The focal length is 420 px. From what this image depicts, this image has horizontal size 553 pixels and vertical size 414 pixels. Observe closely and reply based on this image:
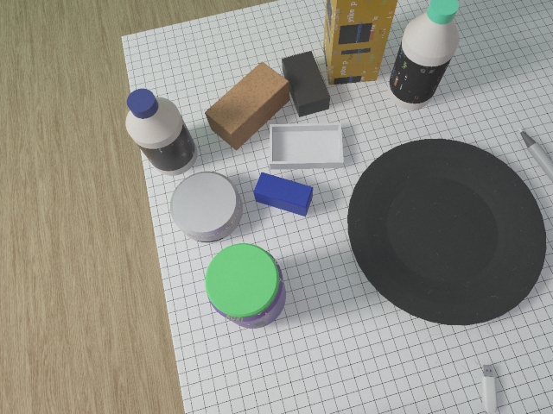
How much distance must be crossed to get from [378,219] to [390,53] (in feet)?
0.859

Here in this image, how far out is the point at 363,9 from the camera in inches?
18.61

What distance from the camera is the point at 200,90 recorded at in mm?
608

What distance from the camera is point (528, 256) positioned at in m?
0.485

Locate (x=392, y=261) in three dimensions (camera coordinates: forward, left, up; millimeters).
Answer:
(499, -139, -66)

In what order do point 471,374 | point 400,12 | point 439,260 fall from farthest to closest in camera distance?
1. point 400,12
2. point 439,260
3. point 471,374

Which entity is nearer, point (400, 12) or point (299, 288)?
point (299, 288)

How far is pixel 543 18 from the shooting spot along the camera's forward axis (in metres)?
0.620

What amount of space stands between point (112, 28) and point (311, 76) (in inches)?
47.22

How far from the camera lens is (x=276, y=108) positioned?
579 mm

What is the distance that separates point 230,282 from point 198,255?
5.46 inches

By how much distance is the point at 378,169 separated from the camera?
20.99 inches

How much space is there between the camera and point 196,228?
0.499 meters

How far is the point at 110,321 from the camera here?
114.5cm

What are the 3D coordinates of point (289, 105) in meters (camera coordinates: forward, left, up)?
(0.591, -0.019, 0.143)

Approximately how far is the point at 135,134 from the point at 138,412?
0.853 m

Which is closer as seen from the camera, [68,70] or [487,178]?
[487,178]
